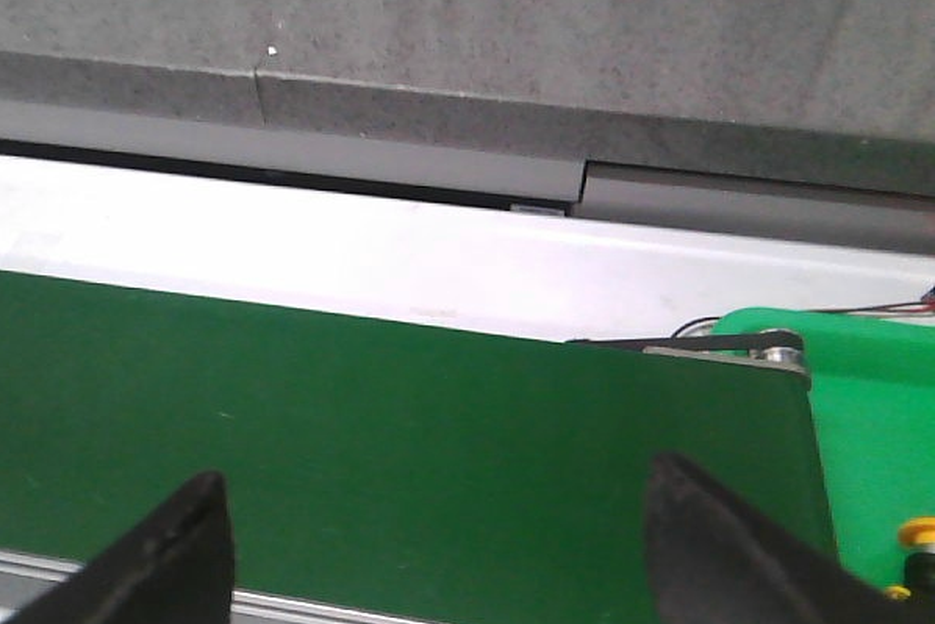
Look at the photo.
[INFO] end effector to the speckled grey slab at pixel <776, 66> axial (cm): 38.8
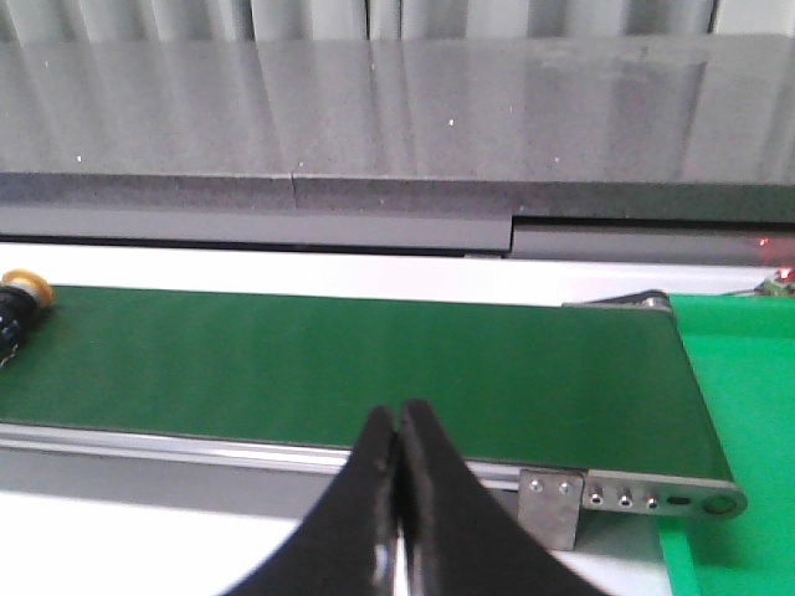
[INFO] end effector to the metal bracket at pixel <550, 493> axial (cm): 16.7
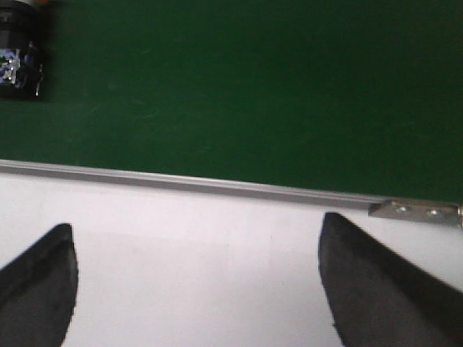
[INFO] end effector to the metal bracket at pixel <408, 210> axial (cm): 9.3
